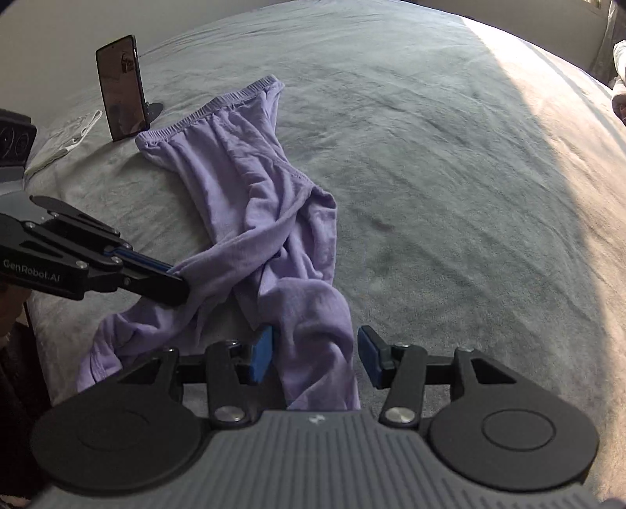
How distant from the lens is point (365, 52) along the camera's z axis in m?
0.451

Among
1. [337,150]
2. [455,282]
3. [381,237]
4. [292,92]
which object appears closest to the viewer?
[455,282]

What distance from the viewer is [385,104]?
326 millimetres

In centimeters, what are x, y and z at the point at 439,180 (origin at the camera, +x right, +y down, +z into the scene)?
(11.7, -7.4, 24.6)

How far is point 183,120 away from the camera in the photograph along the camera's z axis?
1.066ft

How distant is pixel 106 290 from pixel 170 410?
0.109 metres

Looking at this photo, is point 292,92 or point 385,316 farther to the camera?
point 292,92

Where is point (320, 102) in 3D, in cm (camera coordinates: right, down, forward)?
(0.8, -20.1, 33.4)

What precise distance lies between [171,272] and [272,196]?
0.099m

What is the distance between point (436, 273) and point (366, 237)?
5.9 cm

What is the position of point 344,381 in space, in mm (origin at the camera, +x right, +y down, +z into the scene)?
(14, 58, 131)

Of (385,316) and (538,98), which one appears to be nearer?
(385,316)

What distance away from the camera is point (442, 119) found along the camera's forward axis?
0.304 metres

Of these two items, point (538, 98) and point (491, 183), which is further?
point (538, 98)

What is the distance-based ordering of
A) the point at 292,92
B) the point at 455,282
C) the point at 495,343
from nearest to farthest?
the point at 495,343 < the point at 455,282 < the point at 292,92

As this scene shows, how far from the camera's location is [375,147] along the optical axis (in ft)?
0.896

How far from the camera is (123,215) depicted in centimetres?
25.2

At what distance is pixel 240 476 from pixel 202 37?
40.64 inches

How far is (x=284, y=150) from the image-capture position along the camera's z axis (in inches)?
11.04

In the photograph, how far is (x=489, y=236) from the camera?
0.686 ft

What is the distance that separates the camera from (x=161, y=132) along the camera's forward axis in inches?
12.38

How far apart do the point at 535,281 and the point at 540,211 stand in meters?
0.091

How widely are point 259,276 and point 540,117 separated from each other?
492mm
